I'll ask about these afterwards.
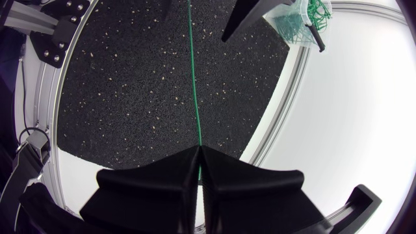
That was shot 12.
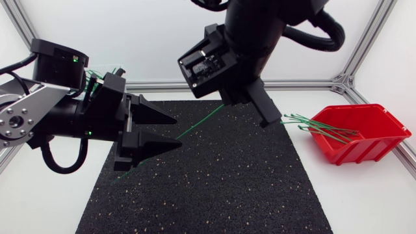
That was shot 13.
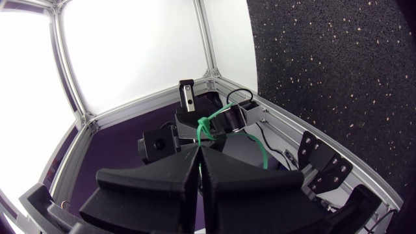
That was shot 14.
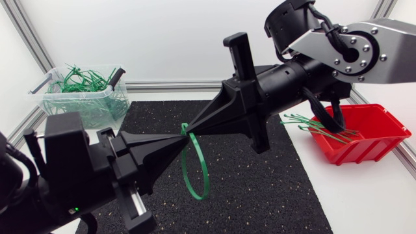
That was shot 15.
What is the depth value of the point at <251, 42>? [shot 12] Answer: About 38.7 cm.
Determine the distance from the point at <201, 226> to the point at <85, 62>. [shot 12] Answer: About 85.1 cm.
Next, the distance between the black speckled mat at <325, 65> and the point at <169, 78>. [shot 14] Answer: About 68.4 cm.
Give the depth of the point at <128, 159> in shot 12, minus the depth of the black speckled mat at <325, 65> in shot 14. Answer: 14.2 cm.
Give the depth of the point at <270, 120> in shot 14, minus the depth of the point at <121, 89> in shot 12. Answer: 12.7 cm.
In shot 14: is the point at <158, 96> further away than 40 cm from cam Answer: Yes.
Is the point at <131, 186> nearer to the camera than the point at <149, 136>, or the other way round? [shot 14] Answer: The point at <131, 186>.
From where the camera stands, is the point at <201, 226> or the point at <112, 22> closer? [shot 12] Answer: The point at <112, 22>.
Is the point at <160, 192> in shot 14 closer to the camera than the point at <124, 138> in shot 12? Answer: Yes.
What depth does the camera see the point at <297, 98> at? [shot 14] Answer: About 31.3 cm.
